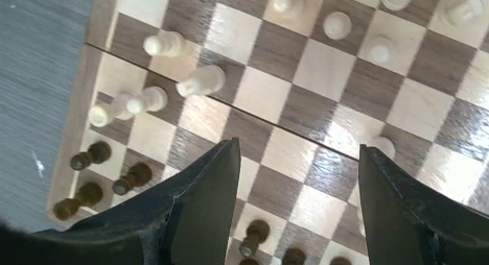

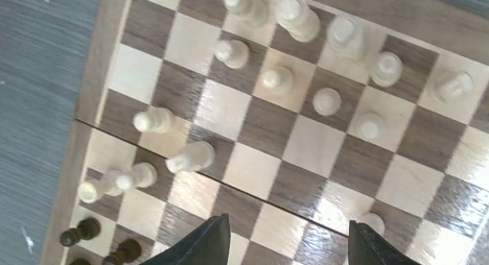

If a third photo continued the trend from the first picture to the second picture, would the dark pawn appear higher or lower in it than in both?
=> lower
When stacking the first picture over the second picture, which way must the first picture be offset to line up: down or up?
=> down
